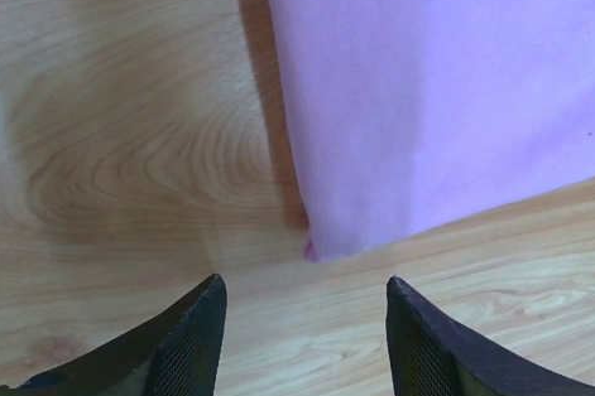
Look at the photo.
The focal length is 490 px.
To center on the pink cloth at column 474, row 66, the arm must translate right.
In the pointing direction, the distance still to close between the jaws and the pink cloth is 4.9 cm.
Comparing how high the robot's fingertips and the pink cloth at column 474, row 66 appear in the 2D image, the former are lower.
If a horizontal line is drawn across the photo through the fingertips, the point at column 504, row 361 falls below it.
